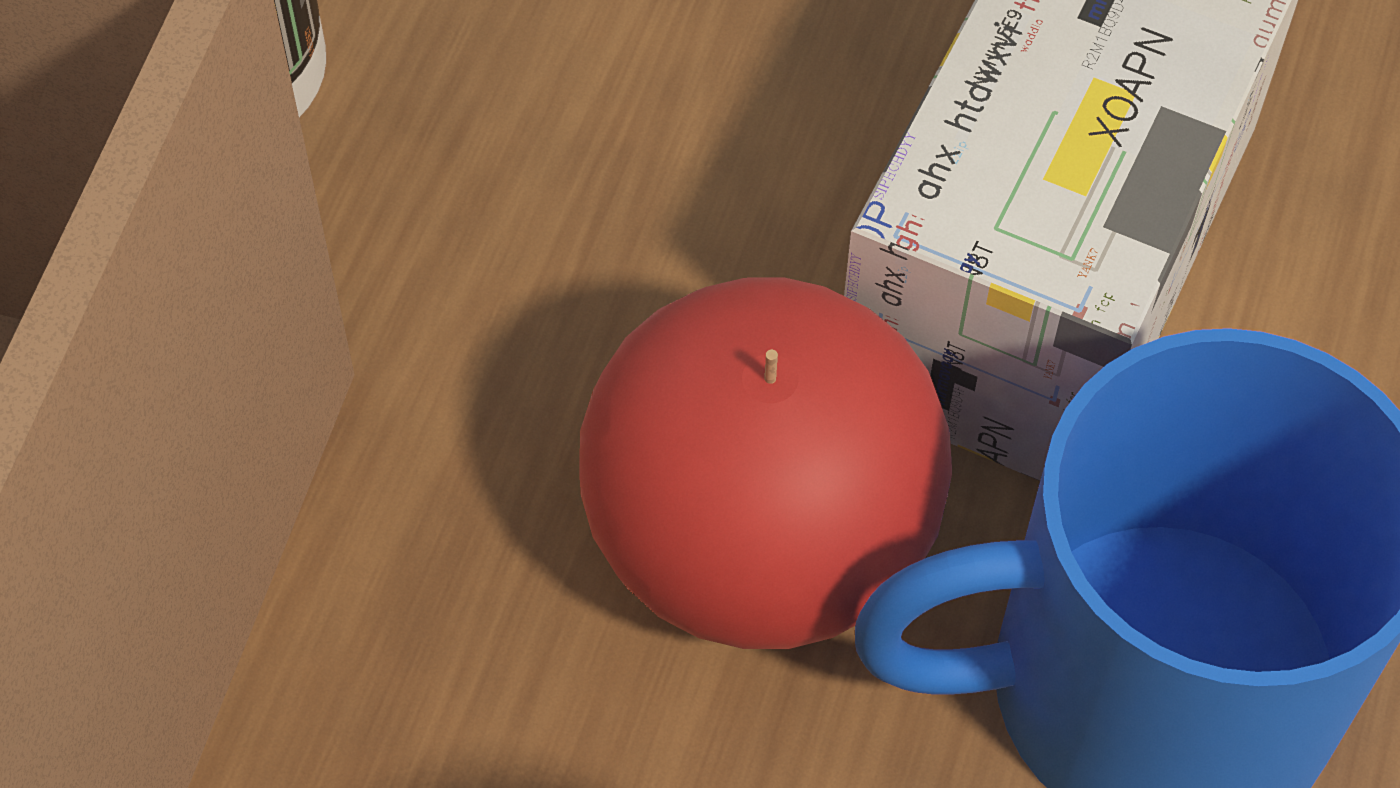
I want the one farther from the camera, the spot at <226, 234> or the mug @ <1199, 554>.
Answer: mug @ <1199, 554>
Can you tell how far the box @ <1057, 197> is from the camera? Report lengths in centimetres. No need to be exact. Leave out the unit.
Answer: 59
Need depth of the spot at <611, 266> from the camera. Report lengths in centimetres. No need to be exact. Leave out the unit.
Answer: 67
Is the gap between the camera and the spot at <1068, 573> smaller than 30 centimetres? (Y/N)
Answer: N
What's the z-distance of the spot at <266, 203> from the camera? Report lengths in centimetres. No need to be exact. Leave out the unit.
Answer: 55
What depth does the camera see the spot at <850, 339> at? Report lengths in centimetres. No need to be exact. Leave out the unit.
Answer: 57
